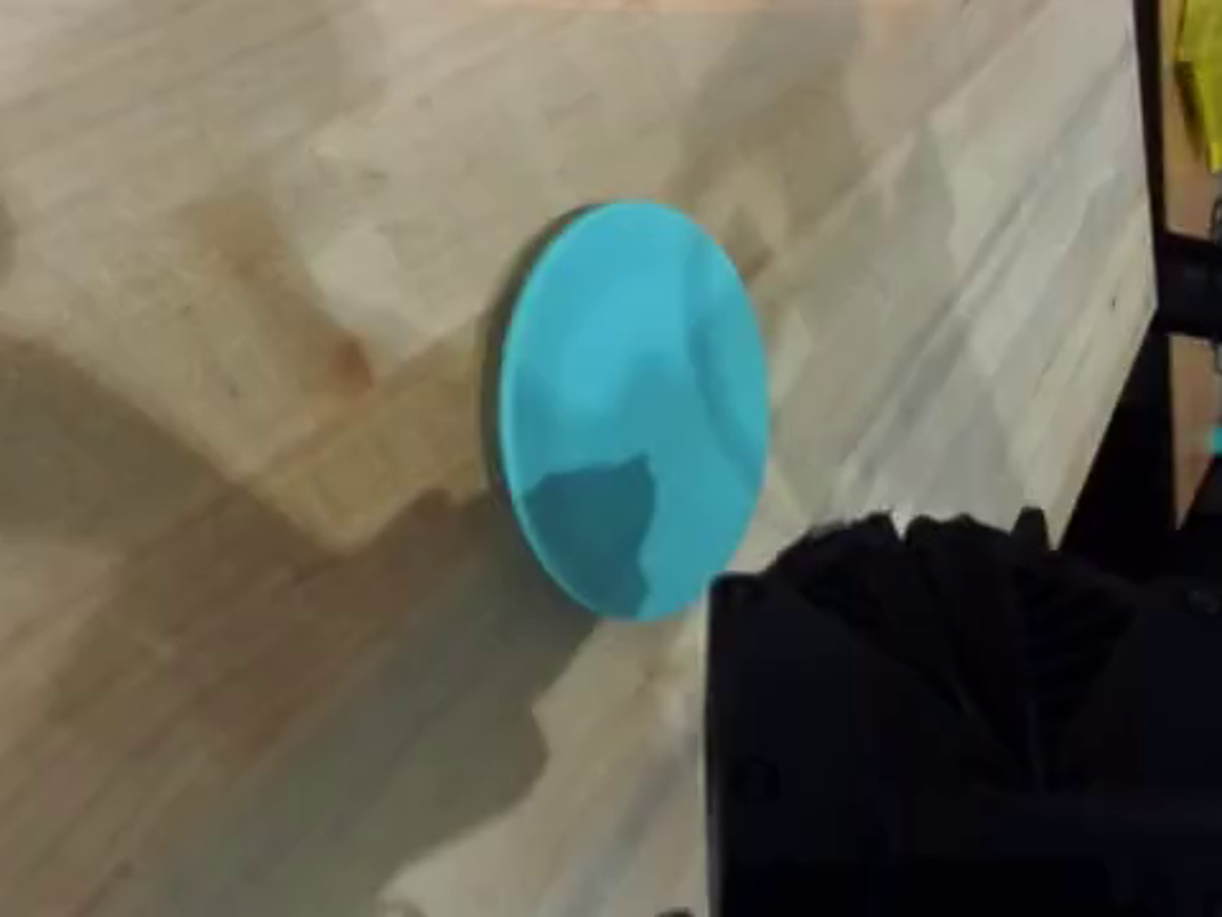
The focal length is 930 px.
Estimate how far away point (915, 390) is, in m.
0.42
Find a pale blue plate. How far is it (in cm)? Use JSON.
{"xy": [635, 373], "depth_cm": 25.6}
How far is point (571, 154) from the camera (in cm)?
23.9
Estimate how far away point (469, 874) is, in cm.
22.0
